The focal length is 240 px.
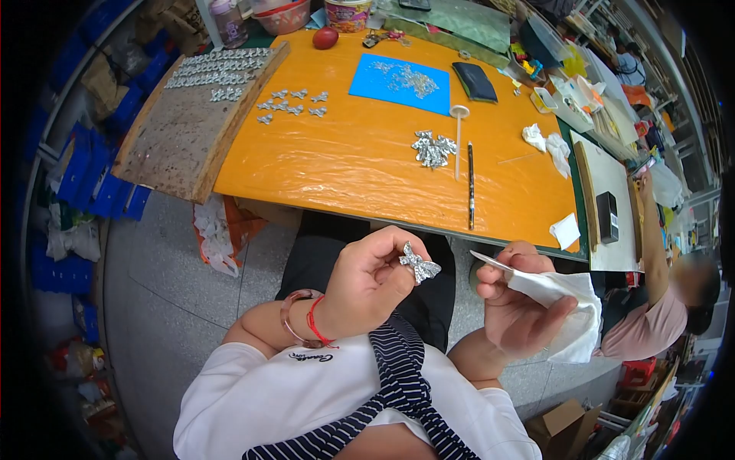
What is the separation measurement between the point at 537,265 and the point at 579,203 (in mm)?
508

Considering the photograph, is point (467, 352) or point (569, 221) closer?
point (467, 352)

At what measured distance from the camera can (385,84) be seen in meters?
0.405

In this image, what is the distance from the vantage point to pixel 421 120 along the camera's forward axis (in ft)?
1.316

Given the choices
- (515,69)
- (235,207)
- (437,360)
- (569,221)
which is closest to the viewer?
(437,360)

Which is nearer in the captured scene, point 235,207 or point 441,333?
point 441,333

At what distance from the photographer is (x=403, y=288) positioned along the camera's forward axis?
15.4 cm

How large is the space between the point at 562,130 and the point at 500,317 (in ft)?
2.045

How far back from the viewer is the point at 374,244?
0.165 meters

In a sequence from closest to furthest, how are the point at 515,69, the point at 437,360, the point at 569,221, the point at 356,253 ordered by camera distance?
1. the point at 356,253
2. the point at 437,360
3. the point at 569,221
4. the point at 515,69

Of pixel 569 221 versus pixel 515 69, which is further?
pixel 515 69

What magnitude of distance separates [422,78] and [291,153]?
12.25 inches

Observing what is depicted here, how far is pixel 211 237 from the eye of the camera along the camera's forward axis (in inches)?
25.65

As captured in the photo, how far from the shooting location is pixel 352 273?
0.164 meters

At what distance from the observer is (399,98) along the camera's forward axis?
404mm

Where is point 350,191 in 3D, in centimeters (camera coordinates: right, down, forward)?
(-4.3, -5.4, 36.1)

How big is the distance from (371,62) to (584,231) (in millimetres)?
639

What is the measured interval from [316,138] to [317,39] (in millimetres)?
277

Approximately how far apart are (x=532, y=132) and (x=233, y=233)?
0.886 metres

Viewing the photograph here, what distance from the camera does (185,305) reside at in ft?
3.028

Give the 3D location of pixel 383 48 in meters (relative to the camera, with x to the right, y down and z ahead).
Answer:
(0.012, -0.411, 0.432)

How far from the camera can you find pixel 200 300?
37.24 inches

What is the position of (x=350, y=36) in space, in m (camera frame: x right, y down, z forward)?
(-0.069, -0.463, 0.434)
